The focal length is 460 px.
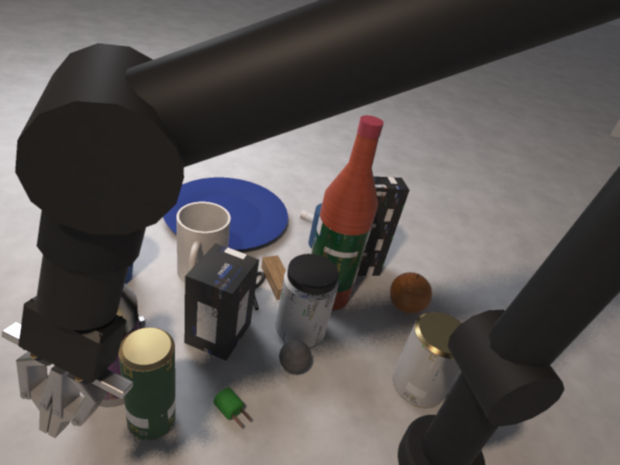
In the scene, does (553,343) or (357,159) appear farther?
(357,159)

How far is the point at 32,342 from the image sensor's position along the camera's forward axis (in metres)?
0.295

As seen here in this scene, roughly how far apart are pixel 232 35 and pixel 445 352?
1.466 ft

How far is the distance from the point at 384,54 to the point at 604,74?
2.698 m

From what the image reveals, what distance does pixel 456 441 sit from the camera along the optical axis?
47.6 cm

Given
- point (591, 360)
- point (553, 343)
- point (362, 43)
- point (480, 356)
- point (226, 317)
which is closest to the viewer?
point (362, 43)

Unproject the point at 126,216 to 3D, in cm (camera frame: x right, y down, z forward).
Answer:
(-9.2, -0.8, 23.3)

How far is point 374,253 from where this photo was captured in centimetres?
77.4

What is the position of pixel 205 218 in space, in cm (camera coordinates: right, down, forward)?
(-16.3, -2.1, 72.9)

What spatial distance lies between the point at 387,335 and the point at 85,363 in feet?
1.612

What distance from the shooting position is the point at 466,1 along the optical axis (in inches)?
8.20

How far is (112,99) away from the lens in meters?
0.201

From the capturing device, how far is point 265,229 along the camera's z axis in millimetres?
843

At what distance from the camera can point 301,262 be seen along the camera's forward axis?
24.33 inches

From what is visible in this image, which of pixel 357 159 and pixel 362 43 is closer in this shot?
pixel 362 43

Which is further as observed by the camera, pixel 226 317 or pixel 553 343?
pixel 226 317

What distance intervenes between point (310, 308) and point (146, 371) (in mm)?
227

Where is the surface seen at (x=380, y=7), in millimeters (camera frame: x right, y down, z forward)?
(32, -102, 210)

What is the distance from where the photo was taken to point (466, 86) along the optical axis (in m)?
1.796

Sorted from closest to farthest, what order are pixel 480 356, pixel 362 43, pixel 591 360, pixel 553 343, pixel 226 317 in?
1. pixel 362 43
2. pixel 553 343
3. pixel 480 356
4. pixel 226 317
5. pixel 591 360

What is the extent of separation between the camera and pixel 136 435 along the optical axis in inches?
20.11

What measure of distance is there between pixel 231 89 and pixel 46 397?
250 mm

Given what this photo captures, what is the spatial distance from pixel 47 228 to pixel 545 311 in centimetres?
35.7
